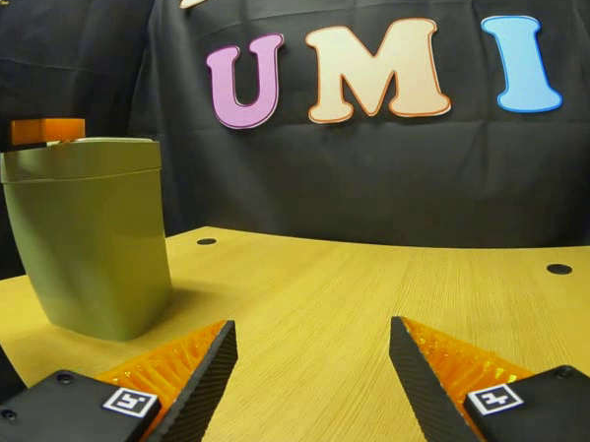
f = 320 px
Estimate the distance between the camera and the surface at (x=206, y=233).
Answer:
0.967 m
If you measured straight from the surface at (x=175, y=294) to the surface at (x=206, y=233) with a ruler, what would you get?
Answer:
0.470 m
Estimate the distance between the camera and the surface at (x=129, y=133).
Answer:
1.034 m
